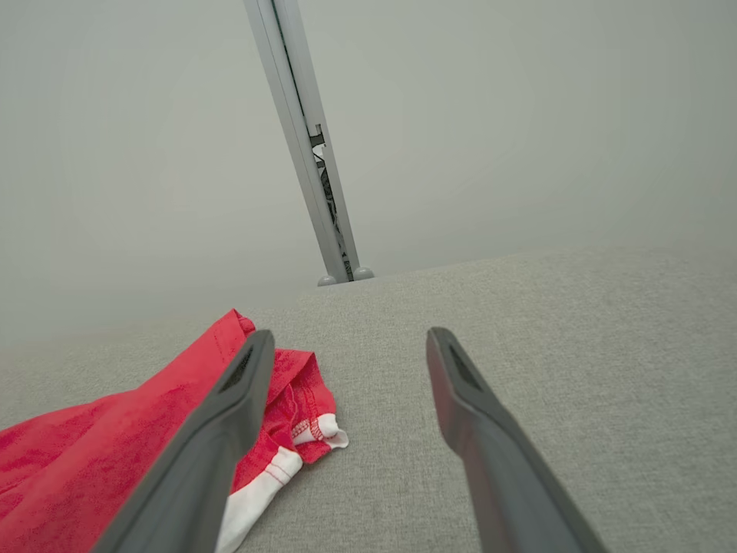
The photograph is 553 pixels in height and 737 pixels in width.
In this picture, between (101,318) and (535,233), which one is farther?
(101,318)

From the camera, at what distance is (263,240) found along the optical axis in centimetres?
69.5

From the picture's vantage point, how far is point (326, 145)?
63.0cm

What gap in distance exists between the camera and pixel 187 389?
0.674ft

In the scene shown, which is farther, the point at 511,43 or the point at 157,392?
the point at 511,43

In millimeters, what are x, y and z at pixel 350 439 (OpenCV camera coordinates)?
(-11, 100, 224)

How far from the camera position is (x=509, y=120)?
24.04 inches

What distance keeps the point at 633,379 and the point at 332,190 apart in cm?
53.5

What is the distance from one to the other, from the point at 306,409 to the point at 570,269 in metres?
0.281

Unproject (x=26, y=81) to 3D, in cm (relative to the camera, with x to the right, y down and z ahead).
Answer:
(-53.5, -30.7, 56.6)

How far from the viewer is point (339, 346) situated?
31.0cm

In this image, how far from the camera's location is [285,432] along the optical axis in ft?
0.691

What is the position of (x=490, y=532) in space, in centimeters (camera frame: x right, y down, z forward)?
(2.1, 4.4, 6.3)

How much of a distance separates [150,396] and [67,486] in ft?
0.181

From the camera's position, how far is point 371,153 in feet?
2.087

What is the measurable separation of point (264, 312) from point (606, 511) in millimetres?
326

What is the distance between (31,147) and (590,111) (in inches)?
35.62

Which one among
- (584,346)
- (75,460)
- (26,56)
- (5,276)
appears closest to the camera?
(75,460)

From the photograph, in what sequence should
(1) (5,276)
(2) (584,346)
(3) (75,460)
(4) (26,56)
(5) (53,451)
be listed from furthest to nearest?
1. (1) (5,276)
2. (4) (26,56)
3. (2) (584,346)
4. (5) (53,451)
5. (3) (75,460)

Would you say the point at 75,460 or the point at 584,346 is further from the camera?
the point at 584,346

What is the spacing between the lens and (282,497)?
0.196 meters

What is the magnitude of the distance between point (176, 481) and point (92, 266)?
0.838 metres

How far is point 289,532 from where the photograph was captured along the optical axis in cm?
18.0
